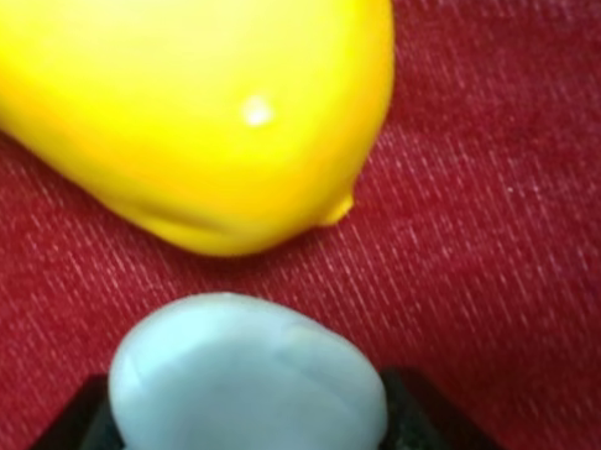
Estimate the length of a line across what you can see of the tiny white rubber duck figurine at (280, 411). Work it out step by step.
Real size: about 4.0 cm
Endpoints: (113, 411), (386, 411)
Size in pixels = 386 - 113 = 273 px
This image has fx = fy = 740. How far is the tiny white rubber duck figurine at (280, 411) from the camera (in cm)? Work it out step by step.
Distance from the camera = focal length * real size / size in pixels = 740 * 4.0 / 273 = 10.8 cm
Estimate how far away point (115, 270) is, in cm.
15.2
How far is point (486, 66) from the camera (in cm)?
14.0
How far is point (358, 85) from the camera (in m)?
0.096
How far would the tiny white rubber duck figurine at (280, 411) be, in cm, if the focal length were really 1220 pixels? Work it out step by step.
Distance from the camera = focal length * real size / size in pixels = 1220 * 4.0 / 273 = 17.9 cm
